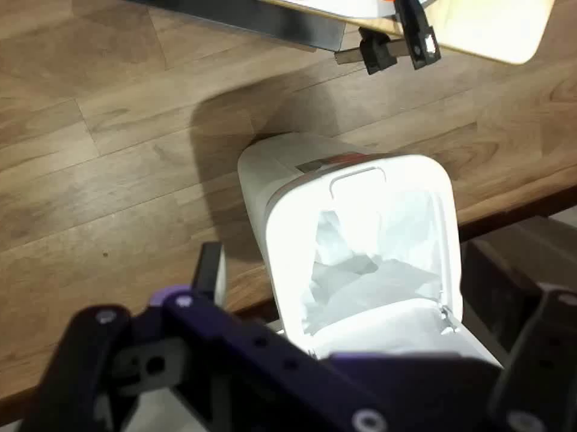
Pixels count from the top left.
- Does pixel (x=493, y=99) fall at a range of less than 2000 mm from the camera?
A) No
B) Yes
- B) Yes
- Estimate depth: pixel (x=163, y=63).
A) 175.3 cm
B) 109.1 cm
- B) 109.1 cm
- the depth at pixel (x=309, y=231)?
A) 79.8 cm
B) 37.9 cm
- A) 79.8 cm
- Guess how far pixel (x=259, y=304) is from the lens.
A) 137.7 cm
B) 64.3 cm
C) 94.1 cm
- A) 137.7 cm
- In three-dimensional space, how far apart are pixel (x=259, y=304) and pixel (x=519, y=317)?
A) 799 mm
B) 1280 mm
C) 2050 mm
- B) 1280 mm
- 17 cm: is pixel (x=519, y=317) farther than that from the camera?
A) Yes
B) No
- B) No
